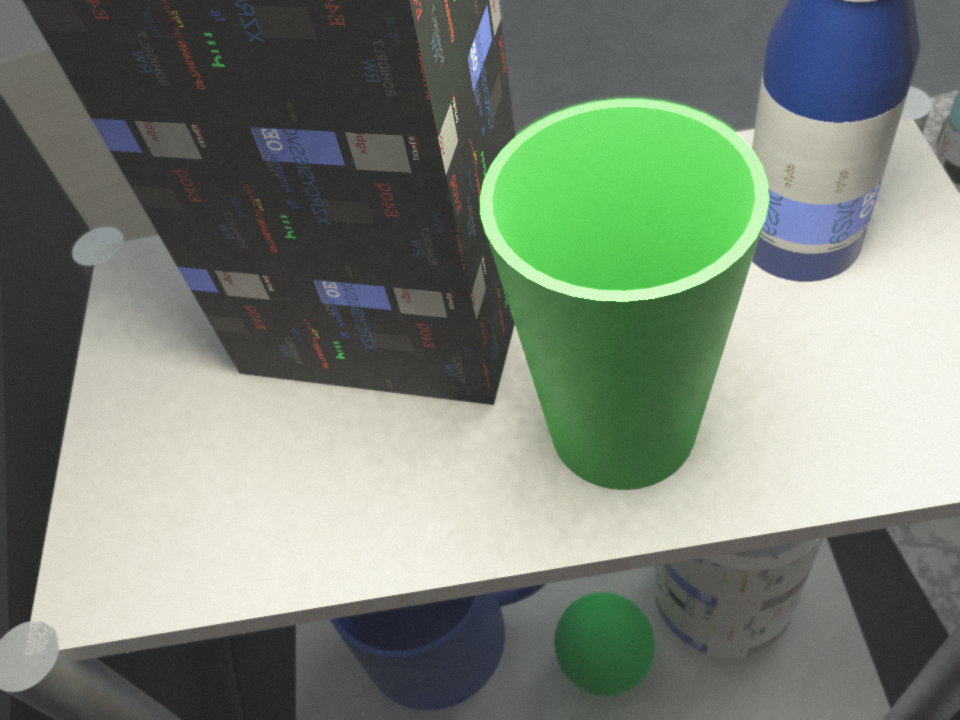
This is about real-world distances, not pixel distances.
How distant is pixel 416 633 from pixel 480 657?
6.4 cm

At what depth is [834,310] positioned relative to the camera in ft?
1.049

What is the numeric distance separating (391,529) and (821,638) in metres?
0.352

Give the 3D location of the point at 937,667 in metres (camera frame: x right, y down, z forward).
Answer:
(0.202, 0.136, 0.411)

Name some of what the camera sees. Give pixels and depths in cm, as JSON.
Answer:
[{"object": "ball", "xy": [604, 644], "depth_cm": 49.8}]

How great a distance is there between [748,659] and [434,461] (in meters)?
0.320

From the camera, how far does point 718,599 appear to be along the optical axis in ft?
1.540

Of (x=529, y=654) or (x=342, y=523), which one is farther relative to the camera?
(x=529, y=654)

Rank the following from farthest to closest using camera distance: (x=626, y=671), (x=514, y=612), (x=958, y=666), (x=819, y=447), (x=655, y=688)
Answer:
(x=514, y=612) → (x=655, y=688) → (x=626, y=671) → (x=958, y=666) → (x=819, y=447)

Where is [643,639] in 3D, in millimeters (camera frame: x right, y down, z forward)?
(89, 152, 505)

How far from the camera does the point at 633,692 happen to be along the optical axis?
53.5cm

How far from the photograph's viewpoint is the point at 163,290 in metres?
0.366

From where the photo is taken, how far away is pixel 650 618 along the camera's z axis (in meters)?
0.559

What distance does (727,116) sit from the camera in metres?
2.150

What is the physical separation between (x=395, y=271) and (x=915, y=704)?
350 millimetres

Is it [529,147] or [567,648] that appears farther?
[567,648]

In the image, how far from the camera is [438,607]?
575 mm

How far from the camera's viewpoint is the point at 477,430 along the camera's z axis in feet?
1.016
